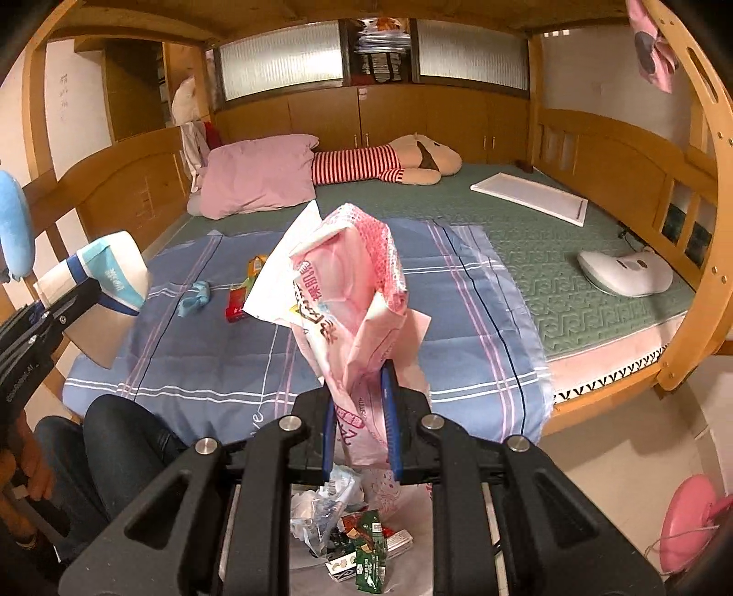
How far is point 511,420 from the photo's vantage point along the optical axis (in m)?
0.349

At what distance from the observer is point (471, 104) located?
49.18 inches

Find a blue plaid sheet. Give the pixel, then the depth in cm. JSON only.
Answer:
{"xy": [192, 348], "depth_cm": 47.2}

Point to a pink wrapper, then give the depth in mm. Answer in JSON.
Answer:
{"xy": [352, 312], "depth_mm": 108}

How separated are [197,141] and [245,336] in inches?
47.50

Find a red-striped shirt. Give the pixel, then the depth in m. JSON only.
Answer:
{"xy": [366, 167], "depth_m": 1.161}

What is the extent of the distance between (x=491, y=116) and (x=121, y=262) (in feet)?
5.911

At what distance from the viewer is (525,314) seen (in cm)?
48.0

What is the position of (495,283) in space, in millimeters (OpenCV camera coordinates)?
(282, -30, 556)

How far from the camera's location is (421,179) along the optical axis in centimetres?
110.6

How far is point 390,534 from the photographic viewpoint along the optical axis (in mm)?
312

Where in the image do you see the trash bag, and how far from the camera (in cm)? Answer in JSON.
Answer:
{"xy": [347, 540], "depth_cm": 29.0}

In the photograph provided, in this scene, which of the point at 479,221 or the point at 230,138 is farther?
the point at 230,138

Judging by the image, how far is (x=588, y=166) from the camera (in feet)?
2.992

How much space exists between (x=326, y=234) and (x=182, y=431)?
1.445 ft

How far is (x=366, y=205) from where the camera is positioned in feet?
3.127

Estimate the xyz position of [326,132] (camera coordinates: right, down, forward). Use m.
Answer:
(-0.199, -0.907, 1.358)

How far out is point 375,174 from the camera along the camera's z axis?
1.173m

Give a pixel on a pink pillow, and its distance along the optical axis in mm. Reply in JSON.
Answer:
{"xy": [257, 179], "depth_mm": 1009}

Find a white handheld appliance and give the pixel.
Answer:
(628, 271)

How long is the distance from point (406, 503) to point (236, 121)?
1772 mm

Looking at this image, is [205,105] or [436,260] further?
[205,105]

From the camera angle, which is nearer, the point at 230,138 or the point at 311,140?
the point at 311,140
